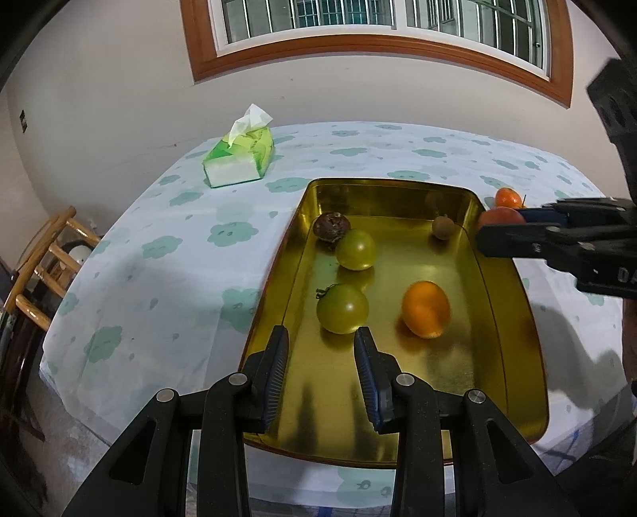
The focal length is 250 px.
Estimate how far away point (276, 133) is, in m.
0.535
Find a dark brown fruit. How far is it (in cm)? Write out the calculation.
Pixel: (331, 228)
Edges: (317, 238), (343, 214)
Size in pixels = √((343 - 317)² + (238 - 214)²) = 35 px
Physical size ≈ 3.4 cm
Distance = focal length × physical size / size in pixels = 250 × 3.4 / 35 = 24.3 cm
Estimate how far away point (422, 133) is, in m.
0.482
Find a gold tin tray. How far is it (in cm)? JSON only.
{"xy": [514, 318], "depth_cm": 13.3}
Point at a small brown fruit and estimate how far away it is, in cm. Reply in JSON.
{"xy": [442, 228], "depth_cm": 22.0}
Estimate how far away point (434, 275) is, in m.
0.204
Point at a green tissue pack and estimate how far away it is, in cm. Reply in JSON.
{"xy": [239, 159], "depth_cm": 33.4}
